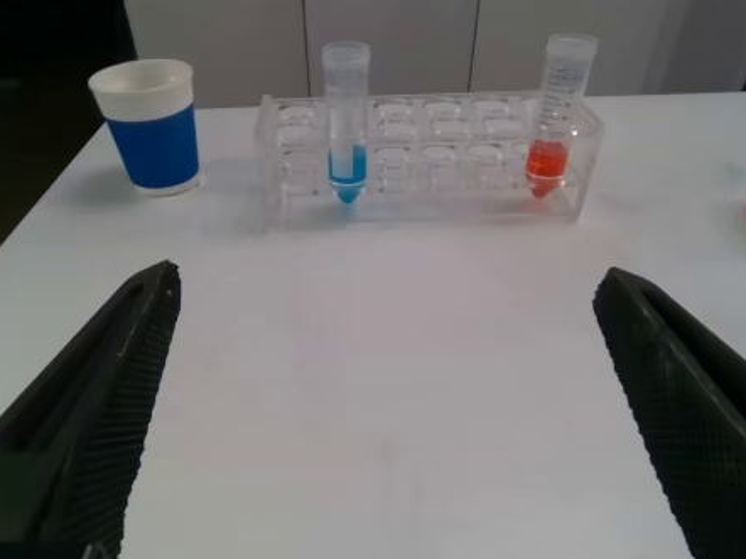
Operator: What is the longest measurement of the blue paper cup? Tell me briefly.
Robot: Estimated 4.3 in.
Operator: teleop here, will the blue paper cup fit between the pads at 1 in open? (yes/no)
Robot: no
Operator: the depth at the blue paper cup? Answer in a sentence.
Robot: The depth is 16.1 in.
